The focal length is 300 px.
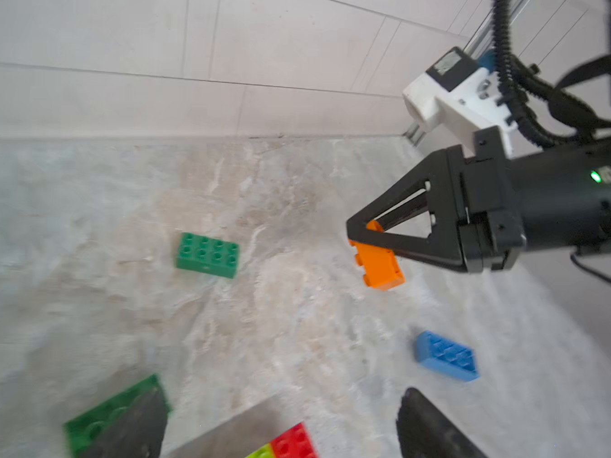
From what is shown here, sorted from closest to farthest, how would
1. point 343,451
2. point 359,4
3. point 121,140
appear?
1. point 343,451
2. point 121,140
3. point 359,4

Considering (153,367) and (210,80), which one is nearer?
(153,367)

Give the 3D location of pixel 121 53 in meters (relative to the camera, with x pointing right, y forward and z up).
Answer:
(-0.213, 0.333, 0.190)

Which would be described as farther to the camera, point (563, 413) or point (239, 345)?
point (563, 413)

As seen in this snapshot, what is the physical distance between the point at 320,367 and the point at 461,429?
15.9cm

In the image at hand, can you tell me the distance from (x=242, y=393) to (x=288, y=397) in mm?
43

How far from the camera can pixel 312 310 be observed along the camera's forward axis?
1.123ft

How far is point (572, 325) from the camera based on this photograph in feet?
1.691

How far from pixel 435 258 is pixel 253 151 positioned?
0.343m

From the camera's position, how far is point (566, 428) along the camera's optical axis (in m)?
0.387

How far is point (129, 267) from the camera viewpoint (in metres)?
0.287

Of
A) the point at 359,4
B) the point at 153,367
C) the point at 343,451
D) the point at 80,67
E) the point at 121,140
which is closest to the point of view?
the point at 153,367

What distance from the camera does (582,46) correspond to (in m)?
0.535

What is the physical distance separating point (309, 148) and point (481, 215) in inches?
14.81

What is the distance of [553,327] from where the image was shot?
0.495 m

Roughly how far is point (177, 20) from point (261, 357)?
36.1cm

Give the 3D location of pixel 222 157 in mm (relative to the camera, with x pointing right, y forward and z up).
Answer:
(-123, 433, 98)

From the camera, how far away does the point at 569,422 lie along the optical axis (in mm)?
394

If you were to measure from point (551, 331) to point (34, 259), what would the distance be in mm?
664

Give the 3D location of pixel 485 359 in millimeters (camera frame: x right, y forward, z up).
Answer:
(222, 401, -152)

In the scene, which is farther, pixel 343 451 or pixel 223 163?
pixel 223 163

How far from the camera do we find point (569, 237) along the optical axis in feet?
0.597

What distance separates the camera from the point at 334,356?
0.320 m
